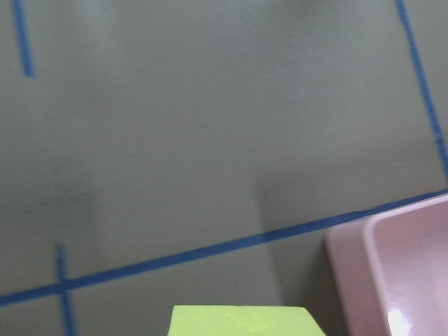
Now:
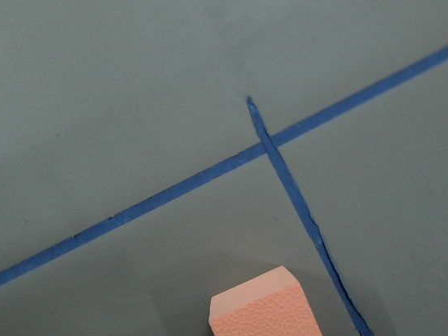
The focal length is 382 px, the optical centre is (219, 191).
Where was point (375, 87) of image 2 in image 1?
[166, 260]
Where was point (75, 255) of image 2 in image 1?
out of view
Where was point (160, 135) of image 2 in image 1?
out of view
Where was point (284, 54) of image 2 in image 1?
[101, 215]
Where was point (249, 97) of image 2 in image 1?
[62, 243]
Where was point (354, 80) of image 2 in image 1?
[150, 250]
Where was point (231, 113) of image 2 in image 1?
[43, 254]
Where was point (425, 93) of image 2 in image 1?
[203, 274]
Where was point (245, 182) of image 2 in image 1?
[38, 314]
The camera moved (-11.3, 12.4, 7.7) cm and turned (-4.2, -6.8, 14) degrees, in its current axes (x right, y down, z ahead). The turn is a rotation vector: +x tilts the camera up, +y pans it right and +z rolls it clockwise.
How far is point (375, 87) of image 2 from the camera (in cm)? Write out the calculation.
Match in image 1: (166, 260)
Lens distortion: small
Without the rotation = (166, 260) rotated by (4.2, 6.8, -14) degrees = (226, 236)
Parallax in x = 226 - 375 = -149 px
Pixels from centre = 226 - 219 = 7 px
Depth = (focal length * move right - pixels from centre * move ahead) / parallax = (382 * (-11.3) - 7 * 7.7) / (-149) = (-4316.6 - 53.9) / (-149) = -4370.5 / (-149) = 29.3 cm
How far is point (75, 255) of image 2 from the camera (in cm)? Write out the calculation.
Match in image 1: out of view, so can't triangulate
Depth ~ 29.2 cm
